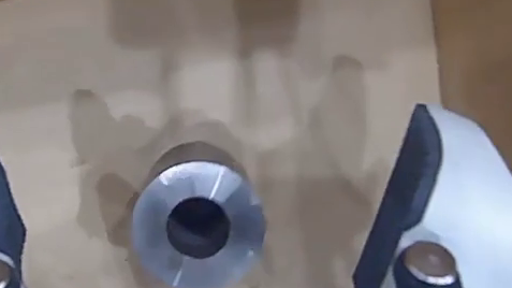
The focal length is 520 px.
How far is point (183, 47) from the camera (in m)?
0.199
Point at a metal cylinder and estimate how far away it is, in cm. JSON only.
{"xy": [195, 215], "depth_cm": 16.1}
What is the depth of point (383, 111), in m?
0.205
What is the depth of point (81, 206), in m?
0.202
